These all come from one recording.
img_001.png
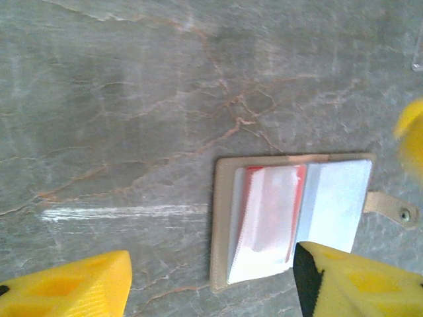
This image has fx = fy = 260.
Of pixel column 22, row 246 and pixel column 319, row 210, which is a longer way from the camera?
Pixel column 319, row 210 is more distant.

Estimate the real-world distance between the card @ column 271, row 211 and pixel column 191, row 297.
Close to 9.1 cm.

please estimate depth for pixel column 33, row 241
Depth: 14.6 cm.

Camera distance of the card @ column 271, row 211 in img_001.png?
Close to 19.9 cm.

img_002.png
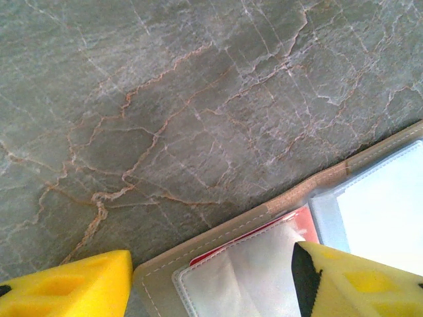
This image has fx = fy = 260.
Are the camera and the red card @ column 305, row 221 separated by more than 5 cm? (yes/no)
yes

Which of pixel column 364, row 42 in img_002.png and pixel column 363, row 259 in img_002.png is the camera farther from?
Looks like pixel column 364, row 42 in img_002.png.

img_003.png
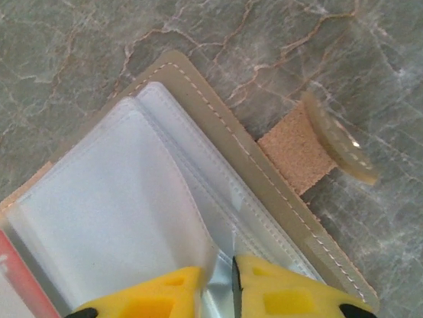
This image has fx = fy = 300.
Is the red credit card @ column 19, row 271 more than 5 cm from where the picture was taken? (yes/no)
yes

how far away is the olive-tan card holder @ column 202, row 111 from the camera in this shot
About 9.9 cm from the camera.

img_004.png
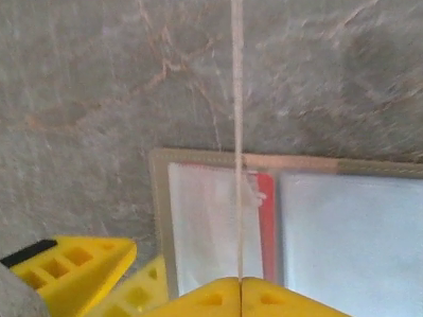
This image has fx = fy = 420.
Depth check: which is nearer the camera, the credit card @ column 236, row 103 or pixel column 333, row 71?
It looks like pixel column 333, row 71 is nearer.

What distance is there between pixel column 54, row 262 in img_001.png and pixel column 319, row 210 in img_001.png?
roughly 19.7 cm

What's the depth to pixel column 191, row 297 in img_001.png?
Around 20.2 cm.

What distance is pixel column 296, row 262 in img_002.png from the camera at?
About 8.9 cm.

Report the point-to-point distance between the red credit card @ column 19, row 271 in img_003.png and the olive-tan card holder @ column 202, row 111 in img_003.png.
~8.3 cm

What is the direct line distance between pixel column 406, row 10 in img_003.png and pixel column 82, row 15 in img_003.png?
Roughly 10.4 cm in a straight line.

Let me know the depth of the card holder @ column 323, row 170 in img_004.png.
Estimated at 17.1 cm.

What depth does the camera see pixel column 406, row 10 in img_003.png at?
Somewhere near 8.9 cm.

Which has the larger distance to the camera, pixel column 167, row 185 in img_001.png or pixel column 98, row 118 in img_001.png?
I'd go with pixel column 167, row 185 in img_001.png.

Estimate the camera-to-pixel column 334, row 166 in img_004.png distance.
It's about 16.8 cm away.

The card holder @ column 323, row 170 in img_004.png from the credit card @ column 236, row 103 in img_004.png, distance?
They're about 5.0 cm apart.

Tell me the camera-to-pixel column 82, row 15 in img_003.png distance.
Somewhere near 10.4 cm.

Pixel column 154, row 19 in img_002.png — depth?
Roughly 8.7 cm.

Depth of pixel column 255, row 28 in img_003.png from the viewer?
I'd estimate 9.6 cm.

